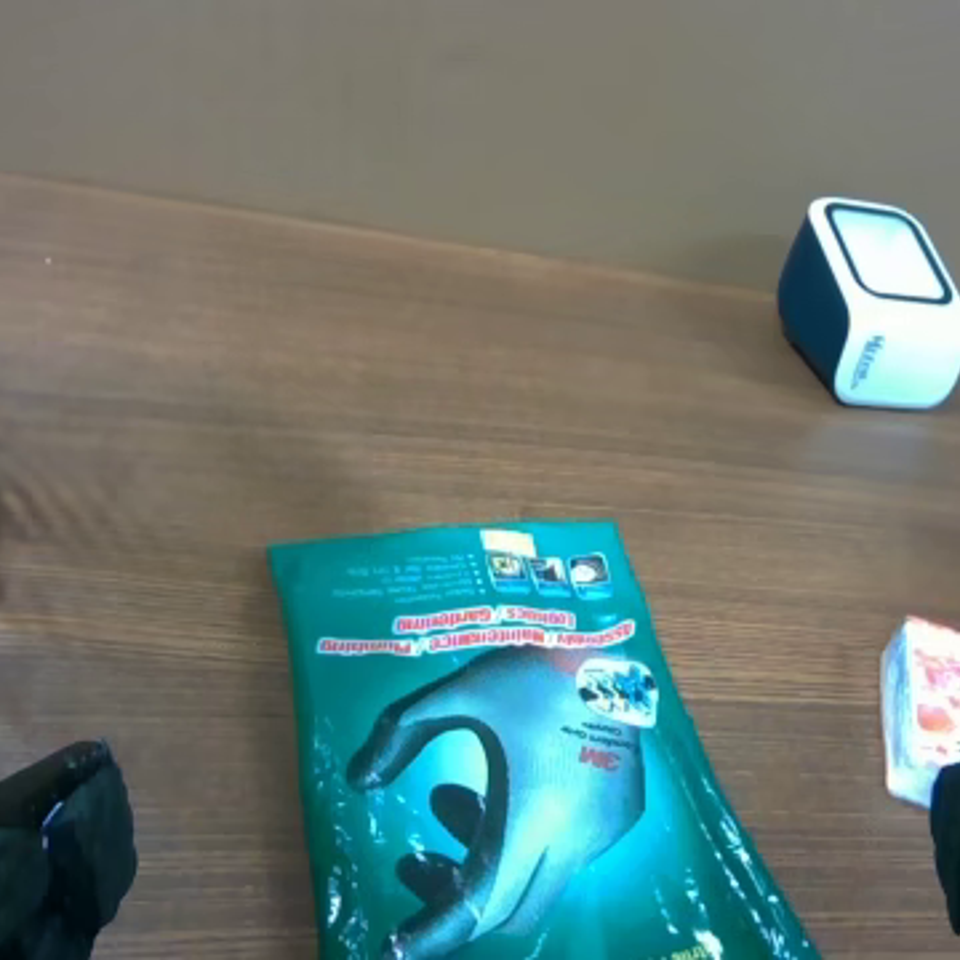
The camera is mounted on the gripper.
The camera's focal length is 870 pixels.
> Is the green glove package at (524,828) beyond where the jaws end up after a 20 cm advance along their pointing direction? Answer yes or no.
no
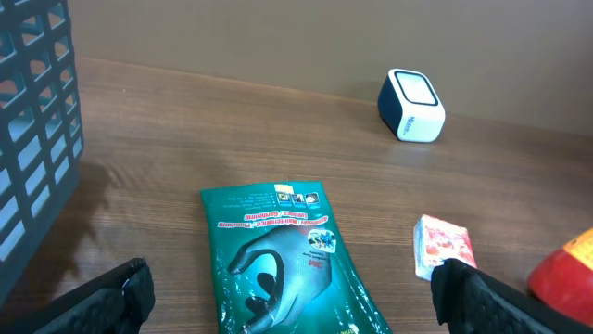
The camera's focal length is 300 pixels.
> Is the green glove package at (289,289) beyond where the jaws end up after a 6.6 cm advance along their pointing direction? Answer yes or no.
yes
